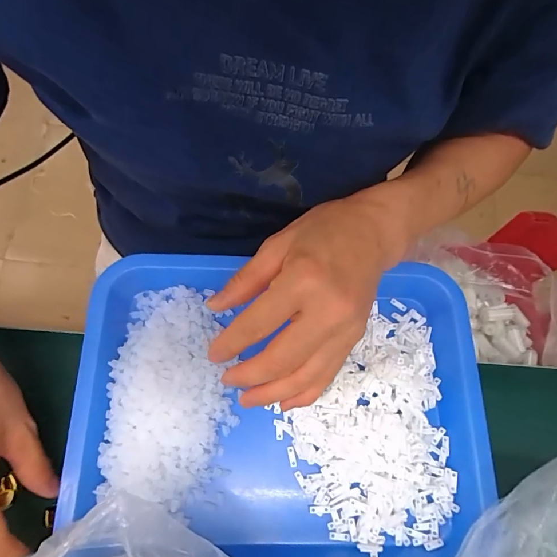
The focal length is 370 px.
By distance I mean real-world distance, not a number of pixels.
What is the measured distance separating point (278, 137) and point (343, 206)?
0.06 m

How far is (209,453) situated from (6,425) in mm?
126

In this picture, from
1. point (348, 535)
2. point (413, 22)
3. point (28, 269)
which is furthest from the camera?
point (28, 269)

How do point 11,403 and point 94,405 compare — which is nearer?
point 11,403

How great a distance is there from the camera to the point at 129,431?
24.1cm

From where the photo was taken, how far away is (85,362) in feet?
0.83

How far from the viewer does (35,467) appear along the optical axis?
0.22 m

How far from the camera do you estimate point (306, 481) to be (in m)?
0.25

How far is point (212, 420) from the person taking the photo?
0.846 ft

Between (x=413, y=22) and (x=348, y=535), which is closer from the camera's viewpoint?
(x=413, y=22)

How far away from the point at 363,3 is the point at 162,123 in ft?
0.38

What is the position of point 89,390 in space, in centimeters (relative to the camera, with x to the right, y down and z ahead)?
(-13.0, 7.7, 24.5)

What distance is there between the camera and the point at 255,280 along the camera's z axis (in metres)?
0.22

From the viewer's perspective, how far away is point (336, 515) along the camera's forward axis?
245 millimetres

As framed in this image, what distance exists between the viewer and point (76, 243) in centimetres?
115.4

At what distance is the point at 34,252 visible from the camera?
3.482 feet

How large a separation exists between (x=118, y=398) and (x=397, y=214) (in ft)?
0.74

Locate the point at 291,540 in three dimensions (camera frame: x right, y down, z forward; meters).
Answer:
(0.009, 0.182, 0.241)

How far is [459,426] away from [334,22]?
0.863 ft

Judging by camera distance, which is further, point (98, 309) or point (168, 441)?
point (98, 309)

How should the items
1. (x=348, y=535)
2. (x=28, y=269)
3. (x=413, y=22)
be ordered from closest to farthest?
(x=413, y=22) < (x=348, y=535) < (x=28, y=269)

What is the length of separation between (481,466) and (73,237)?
1215mm

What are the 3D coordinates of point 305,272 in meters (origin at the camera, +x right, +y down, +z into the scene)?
(0.014, -0.002, 0.191)
